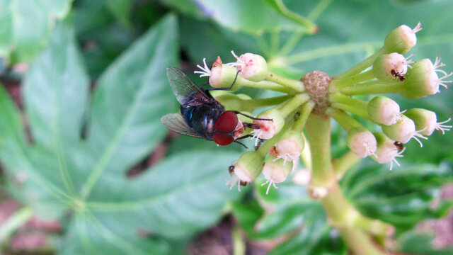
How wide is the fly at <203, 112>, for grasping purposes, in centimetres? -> Just about 0.8 cm.
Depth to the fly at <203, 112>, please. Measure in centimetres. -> I'd say 5.7 cm.
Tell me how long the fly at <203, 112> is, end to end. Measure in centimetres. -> I'd say 1.1 cm.
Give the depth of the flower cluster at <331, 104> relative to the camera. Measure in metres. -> Roughly 0.050 m.
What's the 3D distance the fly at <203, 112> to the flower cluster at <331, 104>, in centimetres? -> ~1.4 cm
